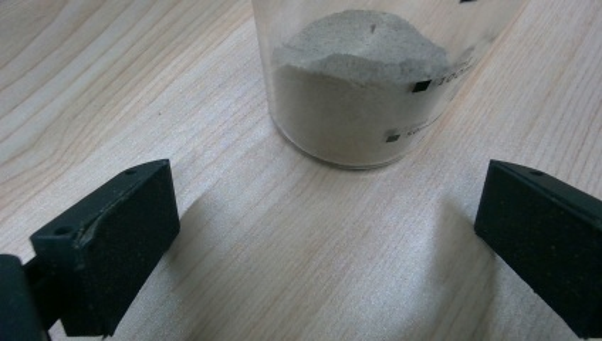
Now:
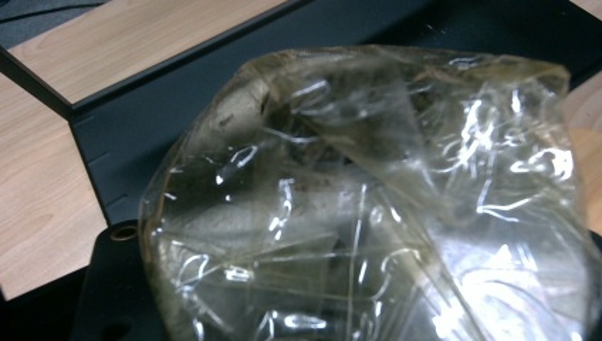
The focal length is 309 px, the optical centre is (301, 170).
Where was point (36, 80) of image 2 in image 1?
out of view
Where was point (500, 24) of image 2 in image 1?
out of view
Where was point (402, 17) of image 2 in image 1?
out of view
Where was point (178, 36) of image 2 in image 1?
out of view
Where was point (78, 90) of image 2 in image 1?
out of view
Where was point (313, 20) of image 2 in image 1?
out of view
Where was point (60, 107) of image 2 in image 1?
out of view
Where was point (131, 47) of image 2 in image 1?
out of view
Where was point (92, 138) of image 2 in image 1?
out of view
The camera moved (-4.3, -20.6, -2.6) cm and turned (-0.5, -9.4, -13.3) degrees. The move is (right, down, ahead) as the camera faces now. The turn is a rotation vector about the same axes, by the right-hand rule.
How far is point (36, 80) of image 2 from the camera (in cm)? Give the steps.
In image 1: out of view, so can't triangulate
Depth by eye ~ 20.7 cm
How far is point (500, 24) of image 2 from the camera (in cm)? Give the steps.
In image 1: out of view, so can't triangulate
Depth by eye ~ 24.9 cm
